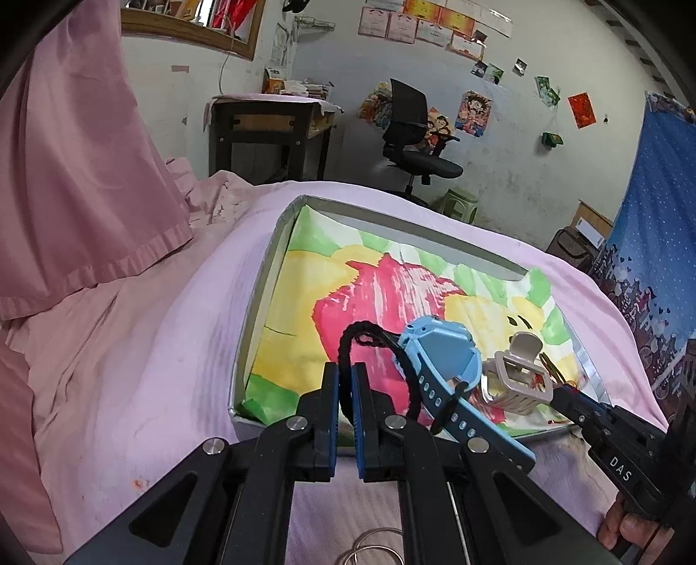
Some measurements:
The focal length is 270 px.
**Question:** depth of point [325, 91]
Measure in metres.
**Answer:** 1.294 m.

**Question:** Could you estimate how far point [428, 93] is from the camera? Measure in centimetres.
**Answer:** 148.3 cm.

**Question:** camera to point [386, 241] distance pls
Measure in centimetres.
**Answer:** 30.8 cm.

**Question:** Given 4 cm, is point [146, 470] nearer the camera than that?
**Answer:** No.

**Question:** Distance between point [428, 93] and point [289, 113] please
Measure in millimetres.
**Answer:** 1442 mm.

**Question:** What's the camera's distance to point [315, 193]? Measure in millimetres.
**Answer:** 485 mm.

